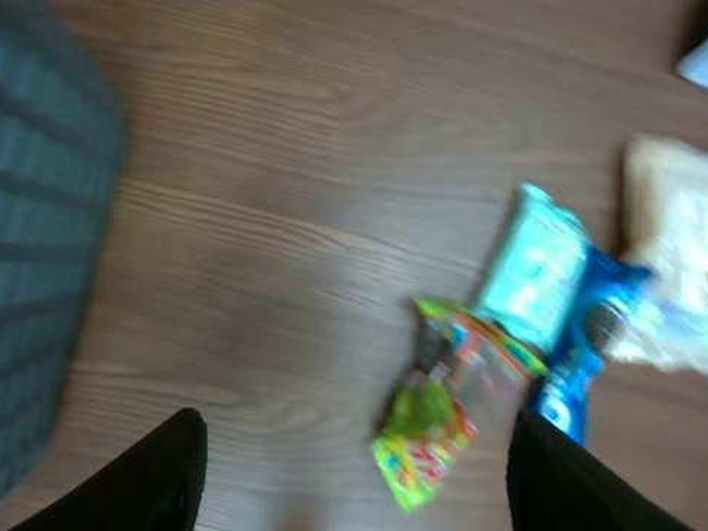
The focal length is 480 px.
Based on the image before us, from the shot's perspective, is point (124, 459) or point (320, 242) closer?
point (124, 459)

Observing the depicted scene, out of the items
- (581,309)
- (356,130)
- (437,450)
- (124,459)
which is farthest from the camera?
(356,130)

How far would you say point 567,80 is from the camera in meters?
0.450

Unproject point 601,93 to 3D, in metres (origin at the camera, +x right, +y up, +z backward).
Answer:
(0.234, 0.163, -0.452)

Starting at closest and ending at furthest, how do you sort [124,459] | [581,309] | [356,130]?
1. [124,459]
2. [581,309]
3. [356,130]

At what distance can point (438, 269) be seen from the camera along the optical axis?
43.6cm

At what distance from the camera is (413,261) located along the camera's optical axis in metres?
0.434

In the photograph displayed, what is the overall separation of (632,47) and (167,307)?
495 millimetres

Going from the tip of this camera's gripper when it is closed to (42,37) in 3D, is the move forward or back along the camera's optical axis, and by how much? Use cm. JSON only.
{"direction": "forward", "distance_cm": 14.6}

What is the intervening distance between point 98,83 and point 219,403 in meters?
0.269

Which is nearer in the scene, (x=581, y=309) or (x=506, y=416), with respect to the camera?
(x=581, y=309)

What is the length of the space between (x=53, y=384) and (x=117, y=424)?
0.065 meters

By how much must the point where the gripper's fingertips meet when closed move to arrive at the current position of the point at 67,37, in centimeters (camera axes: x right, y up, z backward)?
(-16.3, 16.4, -17.6)

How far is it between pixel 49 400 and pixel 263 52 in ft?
1.126

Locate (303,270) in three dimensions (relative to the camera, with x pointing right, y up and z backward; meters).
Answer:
(-0.045, -0.005, -0.427)

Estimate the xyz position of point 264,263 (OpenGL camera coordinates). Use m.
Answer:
(-0.079, 0.002, -0.425)

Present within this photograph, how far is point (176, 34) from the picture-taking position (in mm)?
425

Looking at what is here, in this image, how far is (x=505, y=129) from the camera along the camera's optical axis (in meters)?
0.444

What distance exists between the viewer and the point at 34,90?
244mm

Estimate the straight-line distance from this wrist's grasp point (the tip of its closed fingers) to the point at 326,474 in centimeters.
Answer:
36.3

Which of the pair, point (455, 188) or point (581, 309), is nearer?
point (581, 309)

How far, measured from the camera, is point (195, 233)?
0.421 meters

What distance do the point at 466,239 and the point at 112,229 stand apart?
1.033ft

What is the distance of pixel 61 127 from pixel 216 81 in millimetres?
174

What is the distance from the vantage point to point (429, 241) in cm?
43.6

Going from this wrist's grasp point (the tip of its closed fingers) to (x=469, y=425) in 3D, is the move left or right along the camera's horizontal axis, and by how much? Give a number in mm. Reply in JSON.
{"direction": "right", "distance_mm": 91}

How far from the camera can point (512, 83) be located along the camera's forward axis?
1.463 ft
